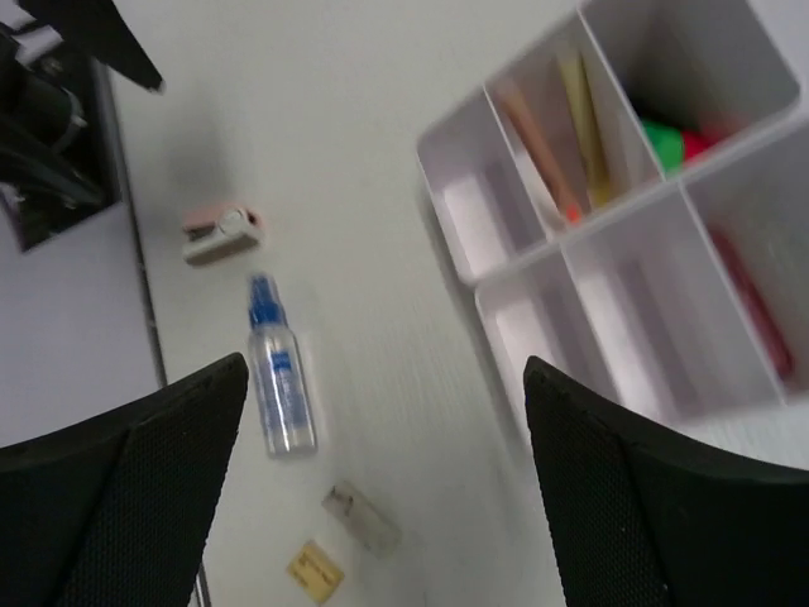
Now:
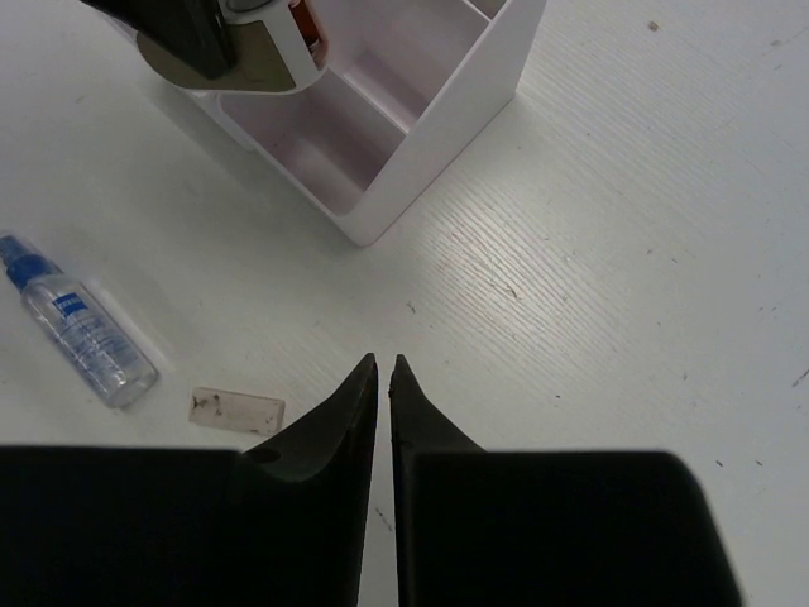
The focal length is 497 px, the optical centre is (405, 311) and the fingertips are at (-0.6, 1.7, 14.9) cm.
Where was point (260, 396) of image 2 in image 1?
[386, 518]
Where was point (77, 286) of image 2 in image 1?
[291, 340]
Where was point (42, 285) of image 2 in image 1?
[268, 331]
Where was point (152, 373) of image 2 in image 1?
[311, 446]
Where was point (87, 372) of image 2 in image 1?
[267, 424]
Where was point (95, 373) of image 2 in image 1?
[271, 429]
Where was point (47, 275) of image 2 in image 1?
[275, 323]
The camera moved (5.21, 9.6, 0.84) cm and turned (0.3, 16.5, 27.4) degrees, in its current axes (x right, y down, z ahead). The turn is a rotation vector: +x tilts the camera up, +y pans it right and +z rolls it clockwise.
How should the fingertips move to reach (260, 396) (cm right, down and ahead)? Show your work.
Same point in image 1: (386, 518)
Lens distortion: small
Corrected for the turn = (386, 518) rotated by (-0.3, -16.5, -27.4) degrees = (346, 545)
Parallax in y = 545 − 396 = 149 px
Pixels from centre = 545 − 311 = 234 px
Depth = (focal length × move down − pixels from centre × move ahead) / parallax = (497 × 9.6 − 234 × 0.84) / 149 = (4771.2 − 196.56) / 149 = 4574.64 / 149 = 30.7 cm
Right of the camera = (x − centre x) × depth / focal length = (260 − 405) × 30.7 / 497 = -9.0 cm
Down from the camera = (y − centre y) × depth / focal length = (396 − 311) × 30.7 / 497 = 5.3 cm
Offset = (right, down, depth) − fingertips = (-9.0, 5.3, 30.7) − (-0.6, 1.7, 14.9) = (-8.4, 3.6, 15.8) cm
Between the fingers? no
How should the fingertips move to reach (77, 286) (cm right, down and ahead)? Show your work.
Same point in image 1: (291, 340)
Lens distortion: small
Corrected for the turn = (291, 340) rotated by (-0.3, -16.5, -27.4) degrees = (162, 437)
Parallax in y = 437 − 286 = 151 px
Pixels from centre = 437 − 311 = 126 px
Depth = (focal length × move down − pixels from centre × move ahead) / parallax = (497 × 9.6 − 126 × 0.84) / 151 = (4771.2 − 105.84) / 151 = 4665.36 / 151 = 30.9 cm
Right of the camera ≈ -20.6 cm
Down from the camera ≈ -1.5 cm
Offset = (right, down, depth) − fingertips = (-20.6, -1.5, 30.9) − (-0.6, 1.7, 14.9) = (-20.0, -3.2, 16.0) cm
Between the fingers? no
